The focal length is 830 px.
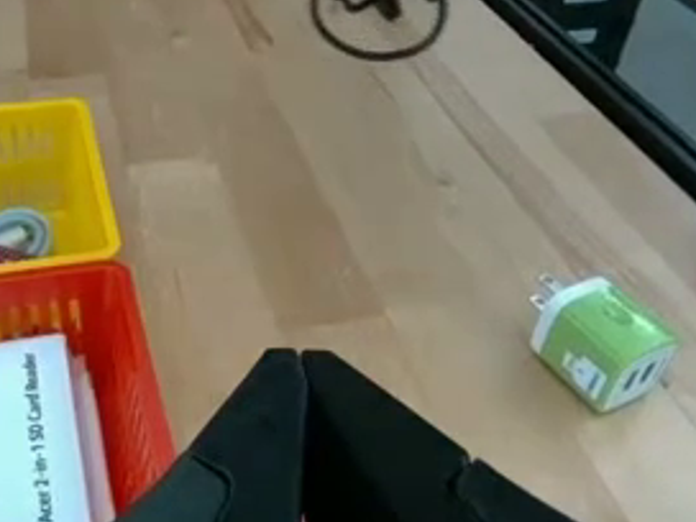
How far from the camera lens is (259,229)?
0.39 meters

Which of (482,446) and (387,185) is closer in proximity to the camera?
(482,446)

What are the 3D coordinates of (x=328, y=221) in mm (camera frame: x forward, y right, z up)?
(403, -11, 19)

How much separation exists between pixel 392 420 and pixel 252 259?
294 millimetres

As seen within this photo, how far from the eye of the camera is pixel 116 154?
42.7 cm

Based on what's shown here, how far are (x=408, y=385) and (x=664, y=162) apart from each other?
23.7 centimetres

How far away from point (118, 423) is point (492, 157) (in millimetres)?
272

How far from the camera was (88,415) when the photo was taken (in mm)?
262

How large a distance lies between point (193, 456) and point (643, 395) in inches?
11.81

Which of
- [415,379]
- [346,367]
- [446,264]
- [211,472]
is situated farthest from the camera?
[446,264]

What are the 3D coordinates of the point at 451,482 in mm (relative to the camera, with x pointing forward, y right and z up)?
(72, 8, -18)

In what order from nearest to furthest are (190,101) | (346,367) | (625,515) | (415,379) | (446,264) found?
(346,367) < (625,515) < (415,379) < (446,264) < (190,101)

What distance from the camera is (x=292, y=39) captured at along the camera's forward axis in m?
0.55

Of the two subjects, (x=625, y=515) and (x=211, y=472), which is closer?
(x=211, y=472)

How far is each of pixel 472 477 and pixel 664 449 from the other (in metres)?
0.28

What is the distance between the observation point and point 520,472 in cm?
30.7

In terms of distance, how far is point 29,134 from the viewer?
0.35 meters

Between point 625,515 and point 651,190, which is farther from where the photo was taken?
point 651,190

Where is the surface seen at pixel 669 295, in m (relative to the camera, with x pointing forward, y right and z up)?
(0.393, 0.138, -0.015)

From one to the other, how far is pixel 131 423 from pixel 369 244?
171 millimetres

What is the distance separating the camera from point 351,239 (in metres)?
0.40

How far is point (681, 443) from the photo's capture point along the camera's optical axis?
32.8cm

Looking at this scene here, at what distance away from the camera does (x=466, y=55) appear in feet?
1.82
